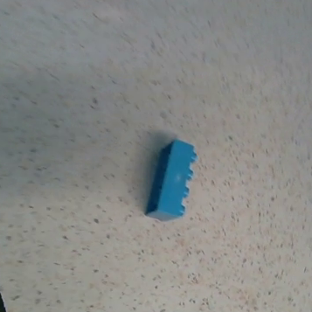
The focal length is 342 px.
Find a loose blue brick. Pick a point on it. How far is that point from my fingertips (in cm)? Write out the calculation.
Where the fingertips would meet: at (166, 308), depth ≈ 9.3 cm
Loose blue brick: at (172, 181), depth ≈ 27.4 cm
Forward = object depth − fingertip depth = 27.4 − 9.3 = 18.1 cm
Right of the fingertips ≈ 0.8 cm
Down from the fingertips ≈ -3.6 cm
Total distance = √(forward² + right² + down²) = √(18.1² + 0.8² + (-3.6)²) = 18.5 cm
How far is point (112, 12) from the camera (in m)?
0.323
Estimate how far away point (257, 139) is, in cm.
35.0
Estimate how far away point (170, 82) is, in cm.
32.9
